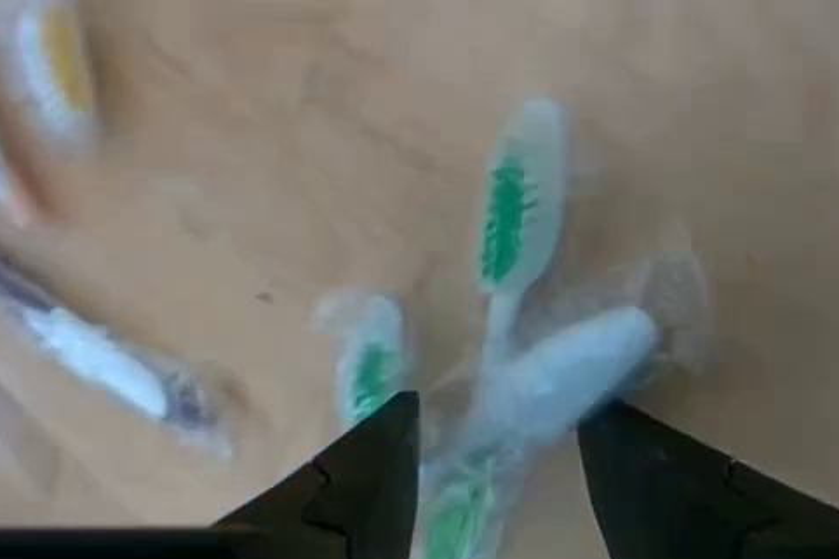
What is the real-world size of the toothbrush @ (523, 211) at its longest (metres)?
0.047
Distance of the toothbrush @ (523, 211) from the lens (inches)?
3.8
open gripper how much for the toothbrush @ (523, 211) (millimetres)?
13
